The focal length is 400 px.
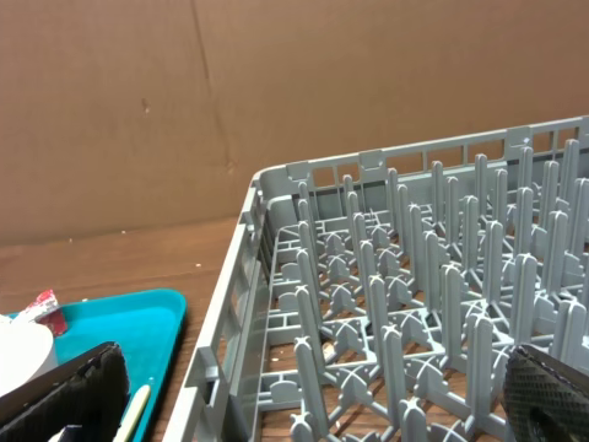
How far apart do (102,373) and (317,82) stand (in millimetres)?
526

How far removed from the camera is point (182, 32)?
0.538m

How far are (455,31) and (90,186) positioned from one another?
1.945 feet

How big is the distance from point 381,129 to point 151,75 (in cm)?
33.5

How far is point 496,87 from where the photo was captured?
541 millimetres

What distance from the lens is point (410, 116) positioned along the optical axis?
567 mm

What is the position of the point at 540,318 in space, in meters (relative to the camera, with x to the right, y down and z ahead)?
(0.195, 0.077, 0.304)

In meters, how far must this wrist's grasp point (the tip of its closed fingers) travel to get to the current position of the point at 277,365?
0.271

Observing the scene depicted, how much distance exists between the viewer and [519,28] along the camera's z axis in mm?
506

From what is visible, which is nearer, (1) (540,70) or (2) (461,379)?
(2) (461,379)

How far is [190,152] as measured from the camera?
61.5cm

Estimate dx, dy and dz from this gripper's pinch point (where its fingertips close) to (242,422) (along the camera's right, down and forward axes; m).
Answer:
(-0.038, 0.095, 0.162)

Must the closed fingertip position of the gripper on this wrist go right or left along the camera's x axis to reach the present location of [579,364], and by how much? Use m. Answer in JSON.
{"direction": "right", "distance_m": 0.183}

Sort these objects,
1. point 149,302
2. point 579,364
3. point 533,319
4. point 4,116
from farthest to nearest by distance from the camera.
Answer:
1. point 4,116
2. point 149,302
3. point 533,319
4. point 579,364

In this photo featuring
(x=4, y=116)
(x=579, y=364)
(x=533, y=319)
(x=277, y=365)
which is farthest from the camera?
(x=4, y=116)

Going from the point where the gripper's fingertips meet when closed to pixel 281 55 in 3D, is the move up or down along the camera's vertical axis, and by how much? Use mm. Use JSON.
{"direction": "up", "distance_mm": 260}

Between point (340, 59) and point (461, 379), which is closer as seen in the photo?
point (461, 379)

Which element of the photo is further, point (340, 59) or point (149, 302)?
point (340, 59)

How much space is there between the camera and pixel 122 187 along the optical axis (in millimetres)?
650

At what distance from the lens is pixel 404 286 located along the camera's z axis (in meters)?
0.370

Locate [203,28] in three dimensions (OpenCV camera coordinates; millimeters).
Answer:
(-121, -256, 534)

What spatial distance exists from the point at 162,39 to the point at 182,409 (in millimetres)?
505

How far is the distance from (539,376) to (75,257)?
67.8cm

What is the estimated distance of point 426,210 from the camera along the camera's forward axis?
52.7 cm

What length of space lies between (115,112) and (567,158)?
0.598 m

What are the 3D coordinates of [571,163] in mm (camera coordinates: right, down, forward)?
(309, -64, 426)

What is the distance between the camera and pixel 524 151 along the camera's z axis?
0.427 m
